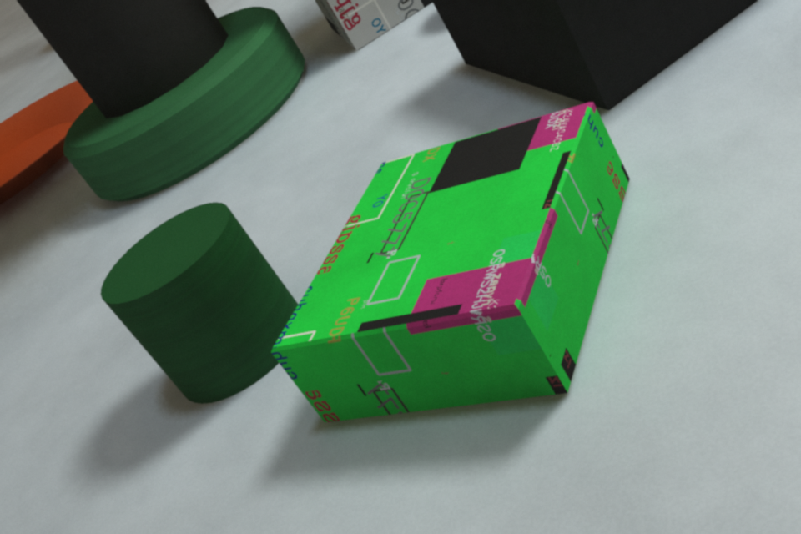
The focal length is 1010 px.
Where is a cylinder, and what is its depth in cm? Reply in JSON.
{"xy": [202, 302], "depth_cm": 29.2}
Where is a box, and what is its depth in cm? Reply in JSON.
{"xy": [462, 274], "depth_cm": 23.9}
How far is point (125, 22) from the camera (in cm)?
47.8
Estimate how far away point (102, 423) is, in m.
0.336
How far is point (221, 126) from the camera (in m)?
0.483
